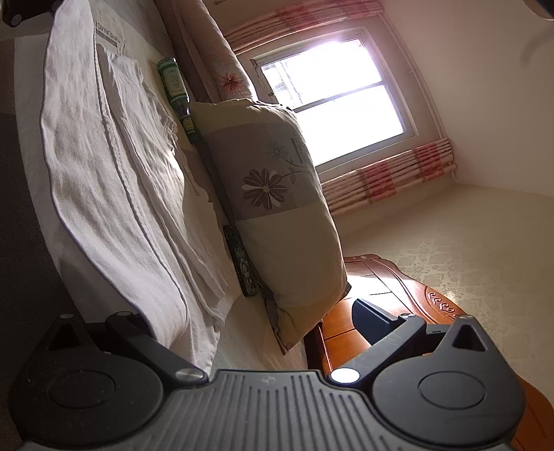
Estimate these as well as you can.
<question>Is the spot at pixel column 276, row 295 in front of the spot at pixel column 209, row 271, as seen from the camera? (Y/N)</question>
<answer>N.</answer>
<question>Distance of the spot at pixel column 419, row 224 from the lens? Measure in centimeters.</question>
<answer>209.0 centimetres.</answer>
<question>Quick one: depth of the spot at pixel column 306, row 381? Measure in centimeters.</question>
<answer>5.3 centimetres.</answer>
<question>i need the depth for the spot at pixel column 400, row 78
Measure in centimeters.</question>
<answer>243.5 centimetres.</answer>
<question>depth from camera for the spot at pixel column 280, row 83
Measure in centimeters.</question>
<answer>256.0 centimetres.</answer>
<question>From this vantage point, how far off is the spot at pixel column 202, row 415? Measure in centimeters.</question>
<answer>4.0 centimetres.</answer>
